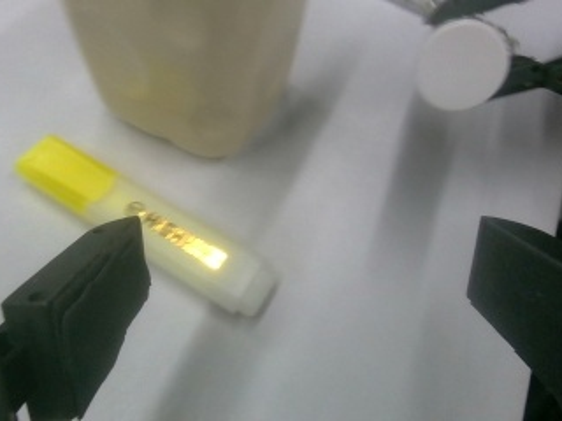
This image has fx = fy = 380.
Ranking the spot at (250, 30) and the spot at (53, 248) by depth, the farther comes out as the spot at (53, 248).
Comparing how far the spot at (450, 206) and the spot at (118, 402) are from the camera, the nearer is the spot at (118, 402).
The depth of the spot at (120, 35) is 133 millimetres.
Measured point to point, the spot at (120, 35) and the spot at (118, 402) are 132 millimetres apart.
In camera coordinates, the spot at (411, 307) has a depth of 171 millimetres.
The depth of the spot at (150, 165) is 183 millimetres.
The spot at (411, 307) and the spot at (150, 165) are 138 millimetres apart.
